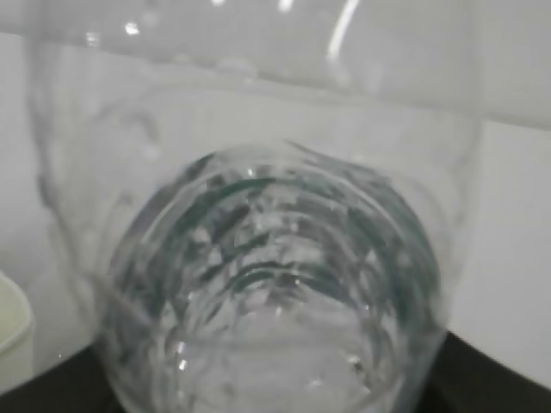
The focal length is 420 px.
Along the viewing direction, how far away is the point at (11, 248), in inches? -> 12.6 in.
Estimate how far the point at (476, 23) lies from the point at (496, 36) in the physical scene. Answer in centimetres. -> 2.4 cm.
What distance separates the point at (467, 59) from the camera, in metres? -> 0.431 m.
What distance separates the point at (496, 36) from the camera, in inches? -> 16.4 in.
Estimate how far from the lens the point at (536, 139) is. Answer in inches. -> 17.2 in.
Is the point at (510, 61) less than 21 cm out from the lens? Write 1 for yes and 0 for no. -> 0
